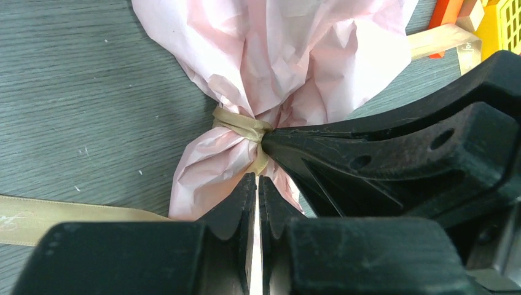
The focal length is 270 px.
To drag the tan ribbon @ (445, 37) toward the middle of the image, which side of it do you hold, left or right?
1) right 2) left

2)

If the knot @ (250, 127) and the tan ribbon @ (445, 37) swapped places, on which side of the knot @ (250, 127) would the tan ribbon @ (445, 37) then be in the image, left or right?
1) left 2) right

1)

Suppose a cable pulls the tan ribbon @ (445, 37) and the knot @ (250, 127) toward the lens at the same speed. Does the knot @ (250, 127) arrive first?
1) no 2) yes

2)

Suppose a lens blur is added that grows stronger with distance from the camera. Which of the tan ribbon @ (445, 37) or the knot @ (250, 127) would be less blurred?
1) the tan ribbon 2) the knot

2)

